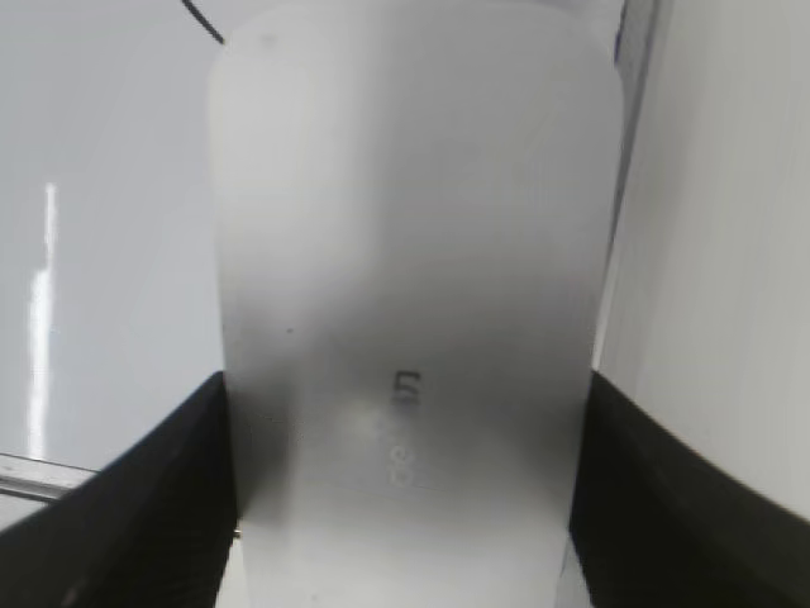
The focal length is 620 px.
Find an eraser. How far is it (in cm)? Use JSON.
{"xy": [405, 252], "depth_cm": 9.7}
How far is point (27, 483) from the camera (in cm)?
29.2
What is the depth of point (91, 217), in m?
0.27
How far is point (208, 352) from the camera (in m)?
0.28
